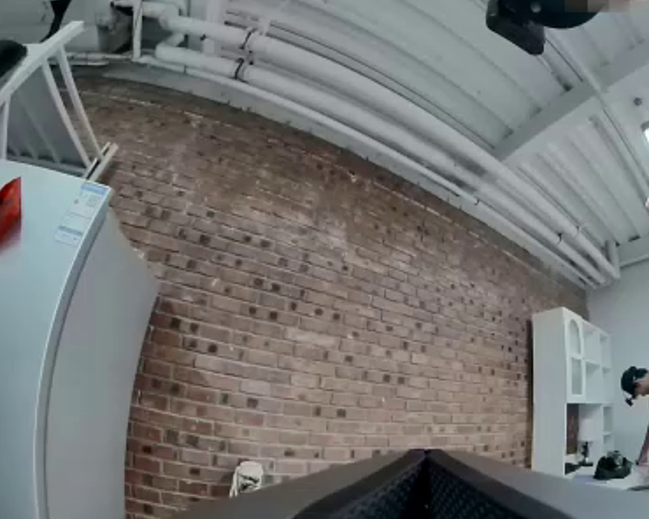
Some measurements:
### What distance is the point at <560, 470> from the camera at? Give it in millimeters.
764 mm.

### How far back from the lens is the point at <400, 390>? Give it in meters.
1.066 m.

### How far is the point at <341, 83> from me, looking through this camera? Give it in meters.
1.195 m.

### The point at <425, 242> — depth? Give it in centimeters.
144.1 cm.

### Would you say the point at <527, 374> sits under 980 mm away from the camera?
Nope.

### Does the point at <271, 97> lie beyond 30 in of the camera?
Yep.

